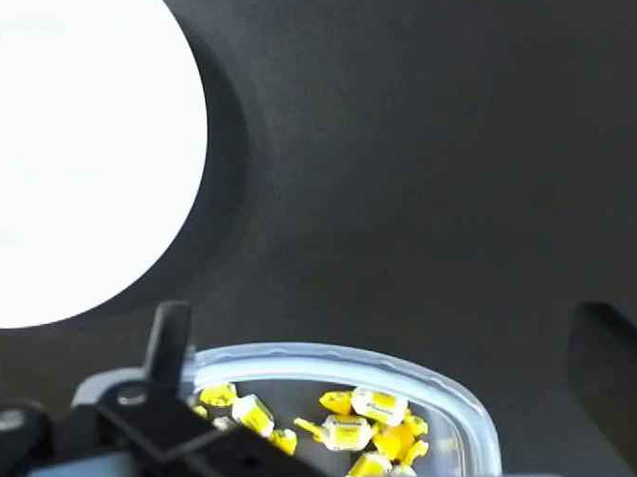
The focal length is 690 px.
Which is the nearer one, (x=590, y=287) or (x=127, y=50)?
(x=127, y=50)

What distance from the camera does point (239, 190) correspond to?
36.3cm

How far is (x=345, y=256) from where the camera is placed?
14.55 inches

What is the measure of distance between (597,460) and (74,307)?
28.8 cm

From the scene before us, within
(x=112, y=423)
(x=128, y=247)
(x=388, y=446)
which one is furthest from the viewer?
(x=388, y=446)

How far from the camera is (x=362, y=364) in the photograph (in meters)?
0.343

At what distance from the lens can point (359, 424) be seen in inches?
14.32

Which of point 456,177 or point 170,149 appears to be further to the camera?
point 456,177

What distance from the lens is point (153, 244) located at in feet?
0.964

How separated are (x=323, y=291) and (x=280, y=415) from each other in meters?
0.070

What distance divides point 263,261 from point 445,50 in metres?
0.143

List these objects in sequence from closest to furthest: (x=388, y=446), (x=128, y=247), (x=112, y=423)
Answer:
(x=112, y=423) < (x=128, y=247) < (x=388, y=446)

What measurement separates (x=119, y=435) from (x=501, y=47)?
1.043 ft

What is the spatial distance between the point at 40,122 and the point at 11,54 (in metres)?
0.033

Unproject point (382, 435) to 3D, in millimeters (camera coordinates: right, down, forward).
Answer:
(33, 103, 362)

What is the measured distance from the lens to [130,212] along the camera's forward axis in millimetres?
318

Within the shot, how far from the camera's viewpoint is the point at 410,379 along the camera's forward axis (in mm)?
342

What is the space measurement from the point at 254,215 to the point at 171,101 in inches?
3.24

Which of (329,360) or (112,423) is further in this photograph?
(329,360)

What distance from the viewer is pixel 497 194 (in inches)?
14.70

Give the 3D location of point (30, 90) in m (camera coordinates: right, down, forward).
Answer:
(-0.137, -0.071, 0.323)

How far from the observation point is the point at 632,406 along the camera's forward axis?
13.9 centimetres

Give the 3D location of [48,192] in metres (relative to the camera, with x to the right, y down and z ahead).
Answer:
(-0.131, -0.022, 0.327)
